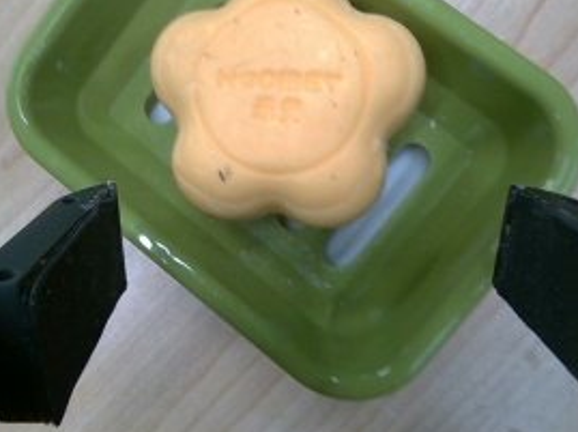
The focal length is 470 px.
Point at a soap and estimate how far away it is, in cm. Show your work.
Pixel: (289, 91)
Edges: (156, 41), (385, 139)
Span in the image = √((385 − 156)² + (139 − 41)²) = 249 px
Real span ≈ 5.6 cm
Depth = focal length × real span ÷ span in the image = 470 × 5.6 ÷ 249 = 10.6 cm
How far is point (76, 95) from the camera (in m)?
0.133
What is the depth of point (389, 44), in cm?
10.1
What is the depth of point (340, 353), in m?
0.118
